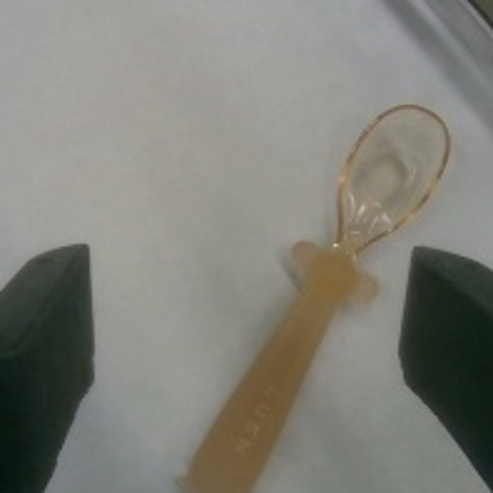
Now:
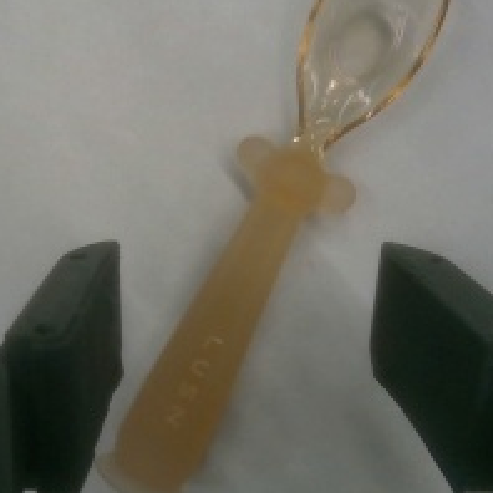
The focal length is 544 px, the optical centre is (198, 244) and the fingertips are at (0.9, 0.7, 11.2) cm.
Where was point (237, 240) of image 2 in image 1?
[290, 317]
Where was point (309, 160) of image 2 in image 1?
[345, 261]
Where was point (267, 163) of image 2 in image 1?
[314, 261]
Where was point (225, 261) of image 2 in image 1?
[280, 333]
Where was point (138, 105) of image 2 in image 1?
[217, 212]
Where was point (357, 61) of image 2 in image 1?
[381, 190]
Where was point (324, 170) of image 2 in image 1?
[356, 269]
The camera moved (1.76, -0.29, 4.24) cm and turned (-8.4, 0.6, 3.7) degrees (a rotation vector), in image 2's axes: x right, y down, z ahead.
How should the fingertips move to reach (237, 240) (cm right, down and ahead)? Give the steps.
Same point in image 1: (290, 317)
Lens distortion: small
Corrected for the turn = (290, 317) rotated by (8.4, -0.6, -3.7) degrees = (285, 231)
Shift in x = 285 - 237 = 48 px
Pixels from centre = 285 - 198 = 87 px
Depth = (focal length * move right - pixels from centre * move ahead) / shift = (544 * 1.76 - 87 * 4.24) / 48 = (957.44 - 368.88) / 48 = 588.56 / 48 = 12.3 cm
Right of the camera = (x - centre x) * depth / focal length = (237 - 198) * 12.3 / 544 = 0.9 cm
Down from the camera = (y - centre y) * depth / focal length = (240 - 244) * 12.3 / 544 = -0.1 cm
From the fingertips = (right, down, depth) - fingertips = (0.9, -0.1, 12.3) - (0.9, 0.7, 11.2) = (0.0, -0.8, 1.1) cm
Between the fingers? maybe
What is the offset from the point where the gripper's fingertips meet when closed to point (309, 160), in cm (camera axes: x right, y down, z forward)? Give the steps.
Same point in image 1: (345, 261)
Lens distortion: small
Corrected for the turn = (345, 261) rotated by (8.4, -0.6, -3.7) degrees = (338, 172)
Shift in x = 338 - 309 = 29 px
Pixels from centre = 338 - 198 = 140 px
Depth = (focal length * move right - pixels from centre * move ahead) / shift = (544 * 1.76 - 140 * 4.24) / 29 = (957.44 - 593.6) / 29 = 363.84 / 29 = 12.5 cm
Right of the camera = (x - centre x) * depth / focal length = (309 - 198) * 12.5 / 544 = 2.6 cm
Down from the camera = (y - centre y) * depth / focal length = (160 - 244) * 12.5 / 544 = -1.9 cm
From the fingertips = (right, down, depth) - fingertips = (2.6, -1.9, 12.5) - (0.9, 0.7, 11.2) = (1.7, -2.6, 1.3) cm
Between the fingers? no
